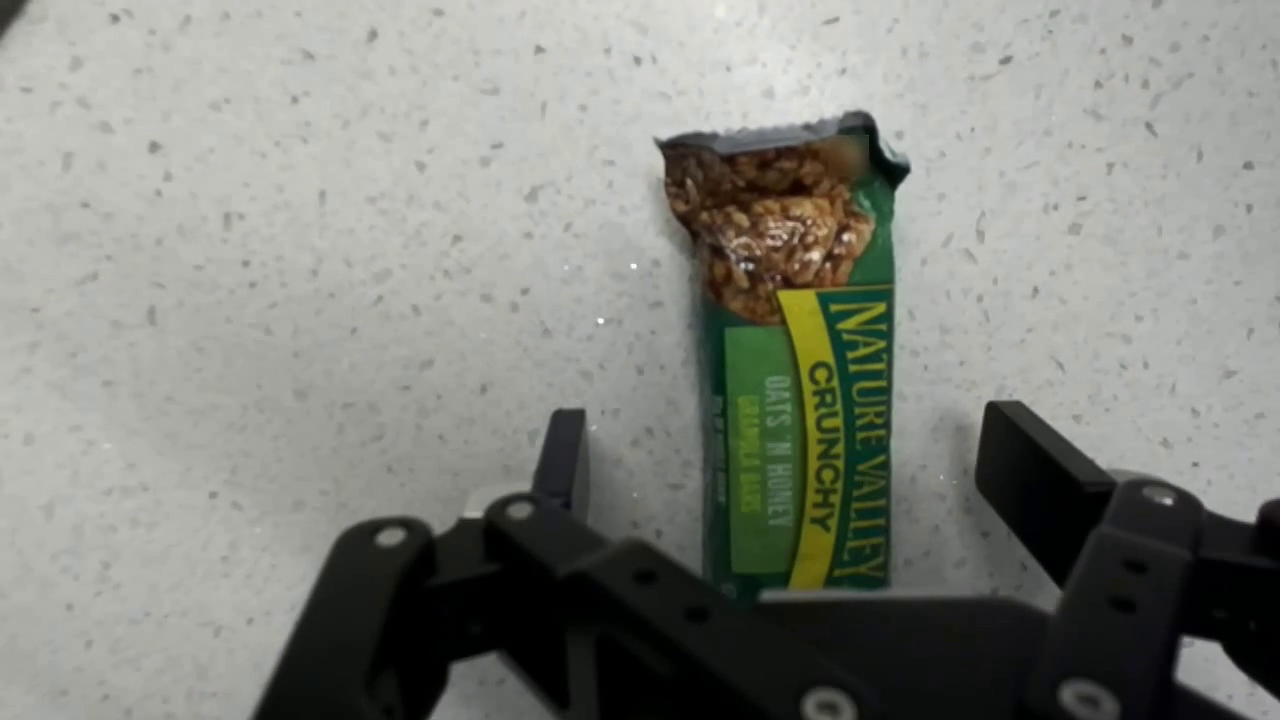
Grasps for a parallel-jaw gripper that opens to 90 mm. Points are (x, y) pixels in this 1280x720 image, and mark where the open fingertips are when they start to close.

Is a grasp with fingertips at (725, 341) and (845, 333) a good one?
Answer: No

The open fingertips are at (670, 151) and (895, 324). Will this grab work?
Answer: No

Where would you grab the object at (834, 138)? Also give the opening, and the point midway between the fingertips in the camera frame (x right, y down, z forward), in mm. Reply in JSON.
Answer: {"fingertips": [[650, 372], [924, 341]], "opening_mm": 62, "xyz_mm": [32, -1, 165]}

